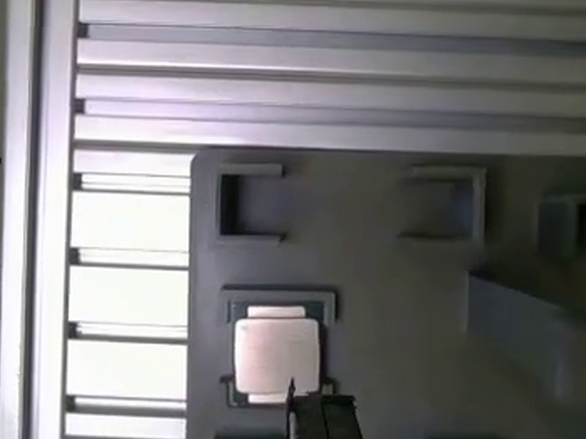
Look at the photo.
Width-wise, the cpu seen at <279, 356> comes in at 4.2 cm.
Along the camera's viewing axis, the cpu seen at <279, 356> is 32.7 cm out.
